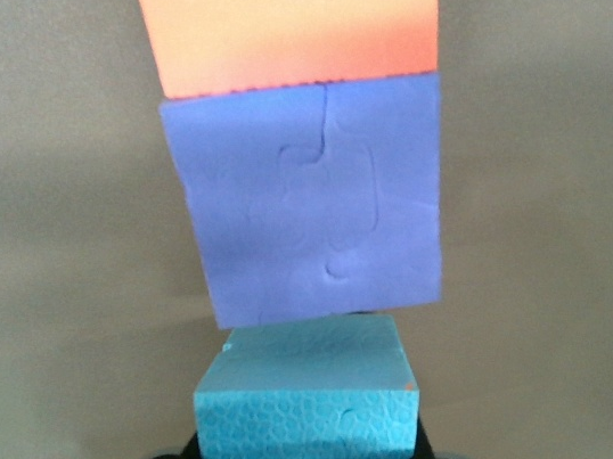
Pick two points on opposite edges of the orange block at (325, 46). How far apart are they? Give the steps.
Actual size: about 5.8 cm
Edge pixels: (152, 46), (436, 46)
Size in the image = 436 - 152 = 284 px
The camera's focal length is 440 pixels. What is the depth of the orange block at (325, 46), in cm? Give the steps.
Distance from the camera = focal length * actual size / size in the image = 440 * 5.8 / 284 = 9.0 cm
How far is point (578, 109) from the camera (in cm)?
15.8
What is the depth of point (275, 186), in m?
0.103
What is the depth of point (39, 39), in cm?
13.2
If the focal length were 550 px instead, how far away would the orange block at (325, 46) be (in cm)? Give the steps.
Distance from the camera = focal length * actual size / size in the image = 550 * 5.8 / 284 = 11.2 cm
